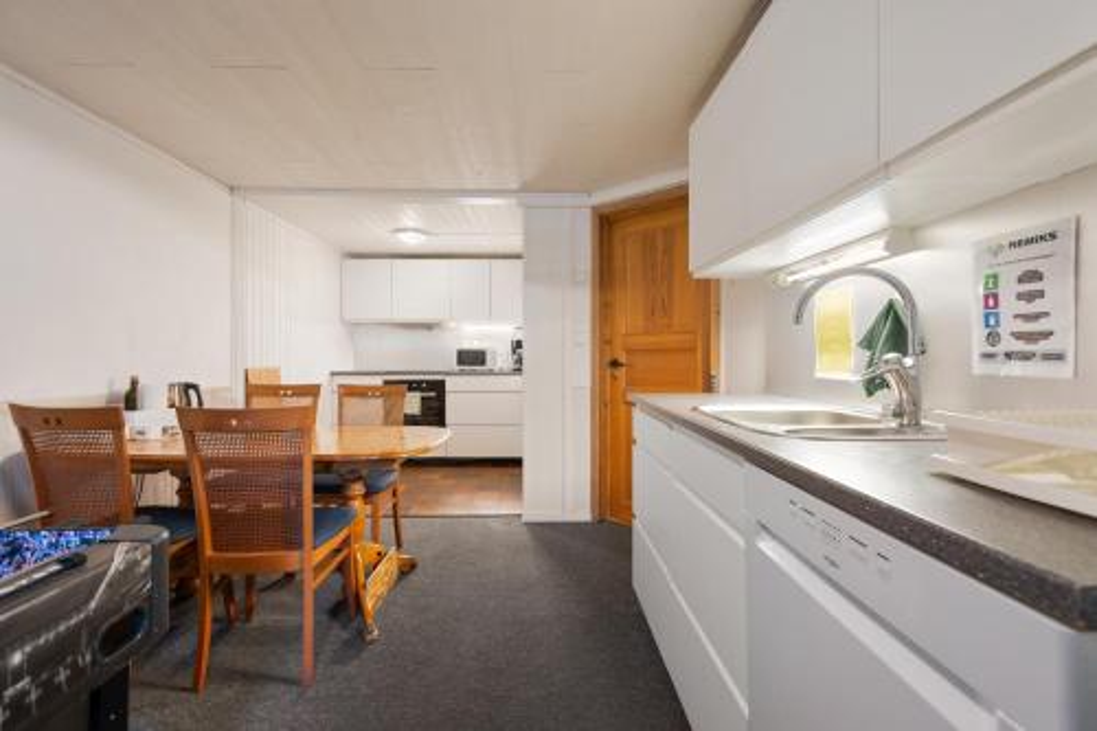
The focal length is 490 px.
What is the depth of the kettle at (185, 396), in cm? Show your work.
Endpoints: (166, 395), (202, 395)
Physical size ≈ 18.9 cm
Apparent size = 202 - 166 = 36 px
Distance from the camera = focal length * physical size / apparent size = 490 * 18.9 / 36 = 257.2 cm
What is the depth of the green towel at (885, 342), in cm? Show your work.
Endpoints: (897, 299), (867, 397)
Physical size ≈ 29.1 cm
Apparent size = sqrt((897 - 867)^2 + (397 - 299)^2) = 102 px
Distance from the camera = focal length * physical size / apparent size = 490 * 29.1 / 102 = 139.8 cm
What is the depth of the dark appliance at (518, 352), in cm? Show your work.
Endpoints: (517, 338), (517, 371)
Physical size ≈ 38.4 cm
Apparent size = 371 - 338 = 33 px
Distance from the camera = focal length * physical size / apparent size = 490 * 38.4 / 33 = 570.2 cm
